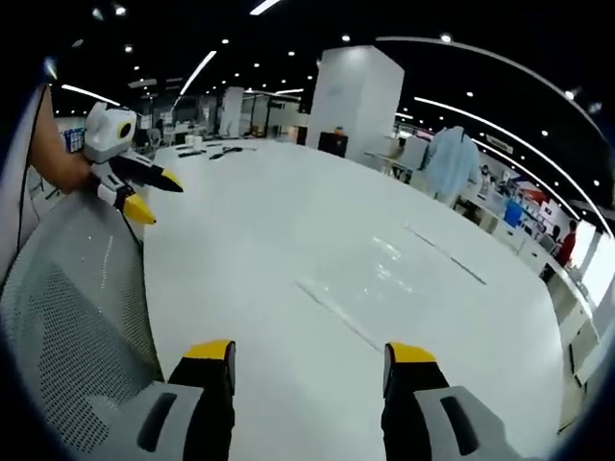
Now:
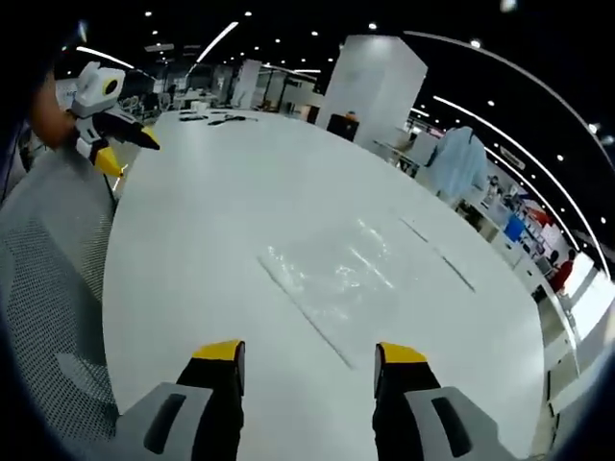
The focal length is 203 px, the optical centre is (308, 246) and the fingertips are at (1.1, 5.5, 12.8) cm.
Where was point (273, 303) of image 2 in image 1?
[320, 322]
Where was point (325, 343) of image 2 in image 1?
[369, 347]
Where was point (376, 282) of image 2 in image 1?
[398, 290]
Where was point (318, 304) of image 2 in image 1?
[357, 316]
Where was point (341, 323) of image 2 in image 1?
[378, 328]
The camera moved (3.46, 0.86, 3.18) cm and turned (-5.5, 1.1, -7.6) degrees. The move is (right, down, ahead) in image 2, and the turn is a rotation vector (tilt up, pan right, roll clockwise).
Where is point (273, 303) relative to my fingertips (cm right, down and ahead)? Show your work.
In image 1: (320, 322)
Lens distortion: small
With the camera's turn undone = (320, 322) rotated by (5.5, -1.1, 7.6) degrees = (307, 301)
Disparity in x = 307 - 273 = 34 px
Pixels from centre = 307 - 308 = -1 px
Depth = (focal length * move right - pixels from centre * move ahead) / disparity = (203 * 3.46 - (-1) * 3.18) / 34 = (702.38 - (-3.18)) / 34 = 705.56 / 34 = 20.8 cm
Right of the camera ≈ -3.7 cm
Down from the camera ≈ 6.1 cm
Offset = (right, down, depth) - fingertips = (-3.7, 6.1, 20.8) - (1.1, 5.5, 12.8) = (-4.8, 0.6, 8.0) cm
Between the fingers? no
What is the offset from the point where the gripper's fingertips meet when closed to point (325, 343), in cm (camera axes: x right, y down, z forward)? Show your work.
In image 1: (369, 347)
Lens distortion: too large to triangulate
Depth by eye ≈ 18.0 cm
Right of the camera ≈ 1.7 cm
Down from the camera ≈ 9.3 cm
Offset = (right, down, depth) - fingertips = (1.7, 9.3, 18.0) - (1.1, 5.5, 12.8) = (0.6, 3.8, 5.2) cm
Between the fingers? no
